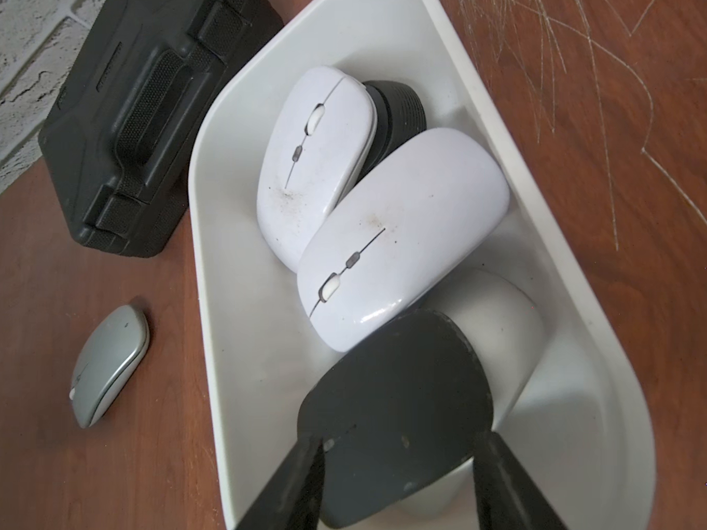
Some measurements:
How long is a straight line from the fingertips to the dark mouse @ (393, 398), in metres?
0.036
